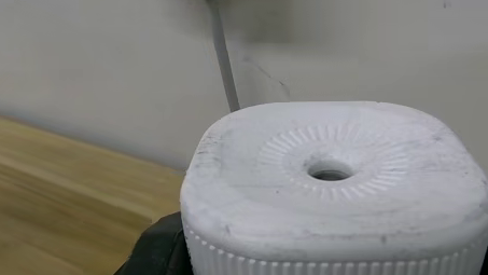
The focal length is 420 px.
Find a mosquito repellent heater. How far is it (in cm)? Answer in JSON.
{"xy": [334, 235], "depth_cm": 6.2}
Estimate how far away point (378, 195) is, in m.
0.07
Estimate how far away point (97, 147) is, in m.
0.41
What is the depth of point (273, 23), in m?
0.23
